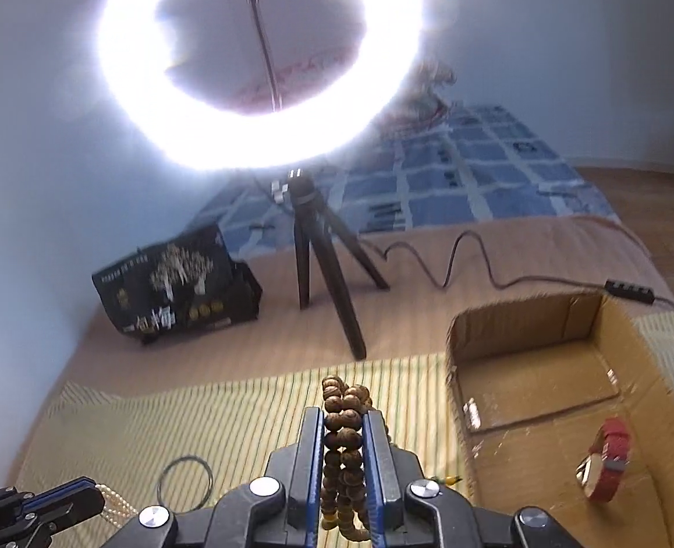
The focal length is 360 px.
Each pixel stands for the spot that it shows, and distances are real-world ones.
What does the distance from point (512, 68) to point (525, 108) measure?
19.2 centimetres

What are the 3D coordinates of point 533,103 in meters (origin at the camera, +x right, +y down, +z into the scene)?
(0.844, -0.780, 1.273)

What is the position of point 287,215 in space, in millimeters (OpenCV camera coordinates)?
(-104, -125, 745)

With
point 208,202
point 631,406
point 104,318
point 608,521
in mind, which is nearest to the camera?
point 608,521

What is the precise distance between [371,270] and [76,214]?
0.621 meters

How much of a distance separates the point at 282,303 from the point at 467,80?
4.375 ft

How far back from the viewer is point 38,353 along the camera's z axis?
0.475m

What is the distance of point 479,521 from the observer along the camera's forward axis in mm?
63

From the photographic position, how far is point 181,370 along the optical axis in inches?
17.11

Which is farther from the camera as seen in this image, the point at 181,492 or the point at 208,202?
the point at 208,202

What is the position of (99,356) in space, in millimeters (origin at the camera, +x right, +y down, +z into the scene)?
(-417, 128, 514)

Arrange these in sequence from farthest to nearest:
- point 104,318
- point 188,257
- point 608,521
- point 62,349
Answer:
point 104,318, point 62,349, point 188,257, point 608,521

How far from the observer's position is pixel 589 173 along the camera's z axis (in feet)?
4.274

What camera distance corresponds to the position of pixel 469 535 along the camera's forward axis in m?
0.053

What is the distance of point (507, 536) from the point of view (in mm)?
57

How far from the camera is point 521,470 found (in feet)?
0.725

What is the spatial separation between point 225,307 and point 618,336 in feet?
1.498

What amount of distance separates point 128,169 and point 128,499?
750 millimetres

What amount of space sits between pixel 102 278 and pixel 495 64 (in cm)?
154.5

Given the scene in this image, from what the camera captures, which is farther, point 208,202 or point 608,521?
point 208,202

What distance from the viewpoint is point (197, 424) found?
35.1 centimetres

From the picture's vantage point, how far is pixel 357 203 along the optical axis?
0.730 meters

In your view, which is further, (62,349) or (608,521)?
(62,349)
